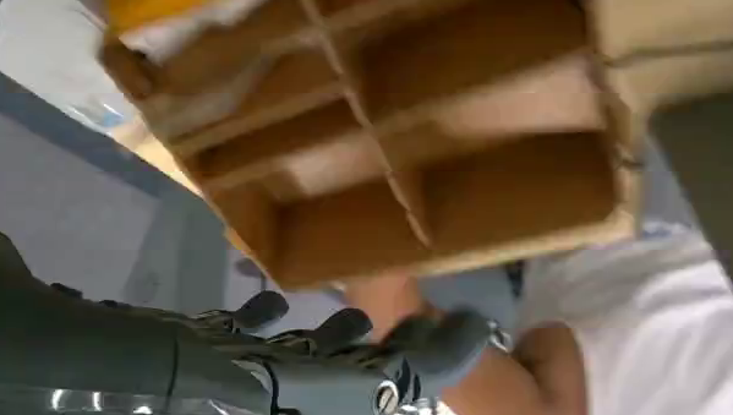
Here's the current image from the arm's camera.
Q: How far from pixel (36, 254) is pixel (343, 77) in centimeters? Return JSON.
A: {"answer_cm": 259.6}
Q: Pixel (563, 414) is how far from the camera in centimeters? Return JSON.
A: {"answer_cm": 71.8}
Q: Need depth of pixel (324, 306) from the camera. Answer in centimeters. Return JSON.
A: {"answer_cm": 336.5}
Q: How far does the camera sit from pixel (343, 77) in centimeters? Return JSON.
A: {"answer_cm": 22.7}
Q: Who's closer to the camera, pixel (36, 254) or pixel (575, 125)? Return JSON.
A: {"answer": "pixel (575, 125)"}
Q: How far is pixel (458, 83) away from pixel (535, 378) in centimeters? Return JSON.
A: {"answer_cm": 63.2}
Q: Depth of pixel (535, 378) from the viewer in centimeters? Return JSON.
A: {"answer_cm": 75.5}
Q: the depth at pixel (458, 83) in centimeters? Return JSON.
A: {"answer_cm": 23.0}
